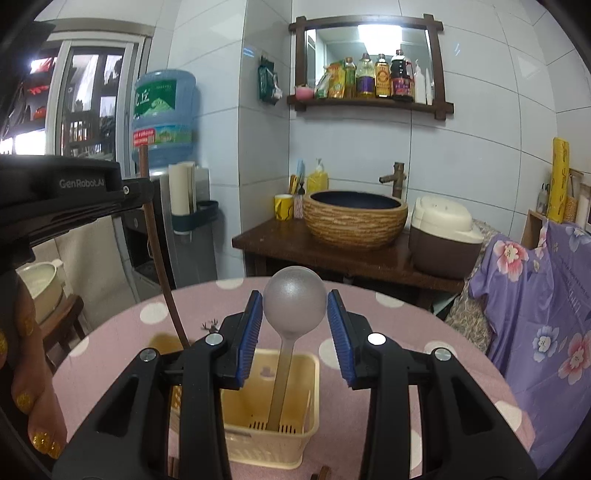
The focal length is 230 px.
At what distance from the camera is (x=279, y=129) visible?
38.70 inches

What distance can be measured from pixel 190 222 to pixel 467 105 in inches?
49.43

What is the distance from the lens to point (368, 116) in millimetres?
894

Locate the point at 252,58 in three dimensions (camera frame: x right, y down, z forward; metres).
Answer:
(-0.169, -0.715, 0.681)

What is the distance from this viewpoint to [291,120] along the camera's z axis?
1.049m

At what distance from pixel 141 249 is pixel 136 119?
1.839ft

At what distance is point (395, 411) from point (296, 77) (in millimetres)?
1233

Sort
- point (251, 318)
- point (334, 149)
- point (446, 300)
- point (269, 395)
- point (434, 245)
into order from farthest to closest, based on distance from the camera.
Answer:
point (334, 149), point (446, 300), point (434, 245), point (269, 395), point (251, 318)

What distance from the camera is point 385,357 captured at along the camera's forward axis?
0.208 ft

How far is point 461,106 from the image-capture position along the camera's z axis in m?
0.676

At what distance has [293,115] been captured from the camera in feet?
3.397

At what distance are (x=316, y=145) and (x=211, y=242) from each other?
676mm

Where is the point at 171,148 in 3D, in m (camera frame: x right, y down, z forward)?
(-0.449, -0.332, 0.697)

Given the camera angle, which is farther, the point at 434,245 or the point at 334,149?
the point at 334,149

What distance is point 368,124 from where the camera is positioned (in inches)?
35.78

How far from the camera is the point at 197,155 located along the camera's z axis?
0.855 meters

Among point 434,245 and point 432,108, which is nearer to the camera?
point 434,245
